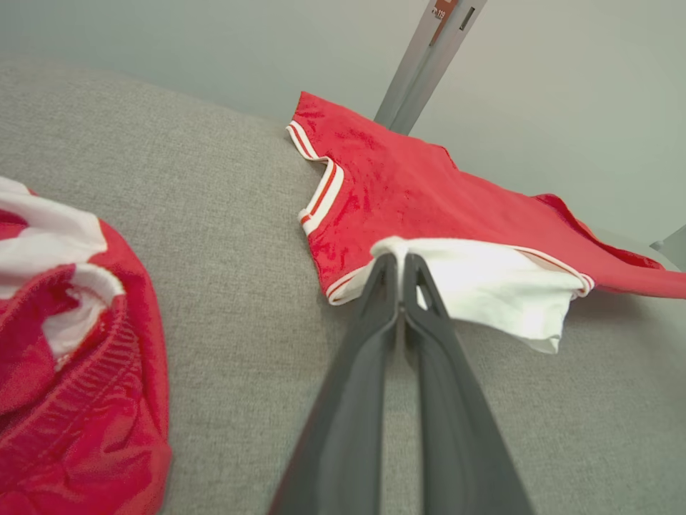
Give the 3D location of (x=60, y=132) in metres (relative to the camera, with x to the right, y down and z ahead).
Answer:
(-0.183, -0.081, 0.239)

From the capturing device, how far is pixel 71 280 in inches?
5.64

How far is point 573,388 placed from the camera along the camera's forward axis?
9.74 inches

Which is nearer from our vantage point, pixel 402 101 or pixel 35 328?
pixel 35 328

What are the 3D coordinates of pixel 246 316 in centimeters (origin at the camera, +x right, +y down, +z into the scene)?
(-5.1, 3.2, 19.7)

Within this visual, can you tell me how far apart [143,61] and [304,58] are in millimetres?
242

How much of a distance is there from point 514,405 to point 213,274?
20.5 centimetres

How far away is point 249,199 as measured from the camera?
252mm

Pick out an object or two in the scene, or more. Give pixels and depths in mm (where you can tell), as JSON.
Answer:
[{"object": "metal post", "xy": [422, 64], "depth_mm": 570}, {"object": "white sleeve", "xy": [493, 287]}]

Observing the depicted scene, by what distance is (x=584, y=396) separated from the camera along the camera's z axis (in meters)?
0.246

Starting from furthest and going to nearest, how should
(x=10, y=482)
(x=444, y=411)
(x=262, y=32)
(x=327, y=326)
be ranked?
(x=262, y=32) > (x=327, y=326) > (x=10, y=482) > (x=444, y=411)

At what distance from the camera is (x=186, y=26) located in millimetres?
515

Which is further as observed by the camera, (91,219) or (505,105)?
(505,105)

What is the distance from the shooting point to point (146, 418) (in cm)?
14.8

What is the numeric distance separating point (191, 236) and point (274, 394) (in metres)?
0.105

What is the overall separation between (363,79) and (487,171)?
13.78 inches

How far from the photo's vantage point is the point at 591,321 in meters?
0.310

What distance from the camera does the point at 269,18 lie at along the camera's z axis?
0.510m
